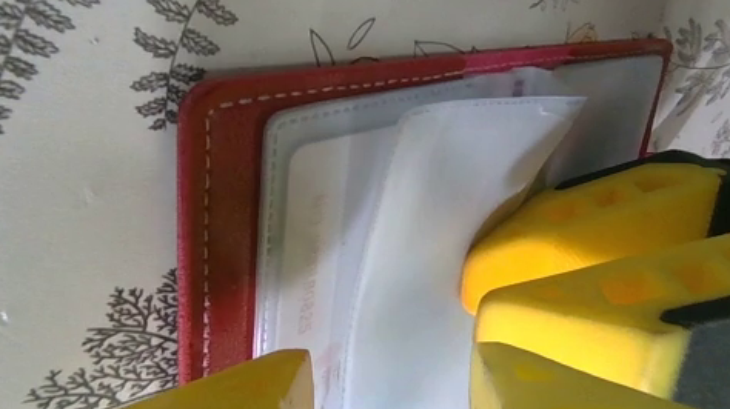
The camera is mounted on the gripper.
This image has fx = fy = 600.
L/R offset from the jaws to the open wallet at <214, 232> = left: 2.7 cm
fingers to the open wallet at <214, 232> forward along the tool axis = 0.9 cm
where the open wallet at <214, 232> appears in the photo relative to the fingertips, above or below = above
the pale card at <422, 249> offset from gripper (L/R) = right: 0.7 cm
